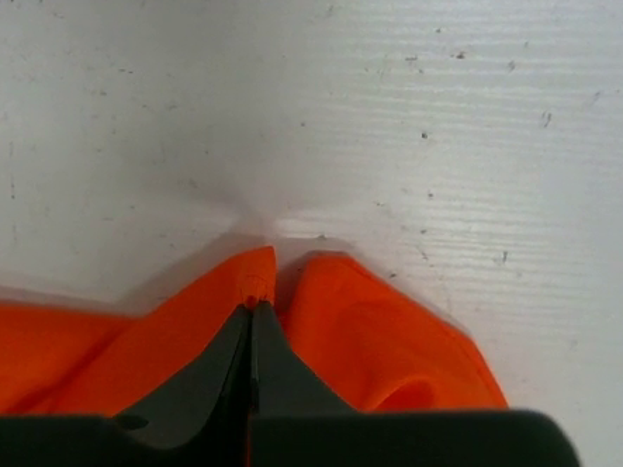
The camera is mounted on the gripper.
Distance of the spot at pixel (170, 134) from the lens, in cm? 15.8 centimeters
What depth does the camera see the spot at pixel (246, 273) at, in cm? 16.9 centimeters
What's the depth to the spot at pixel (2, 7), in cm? 14.1 centimeters
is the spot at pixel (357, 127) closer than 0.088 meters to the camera no
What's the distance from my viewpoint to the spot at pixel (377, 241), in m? 0.176 meters
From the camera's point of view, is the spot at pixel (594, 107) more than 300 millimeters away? no
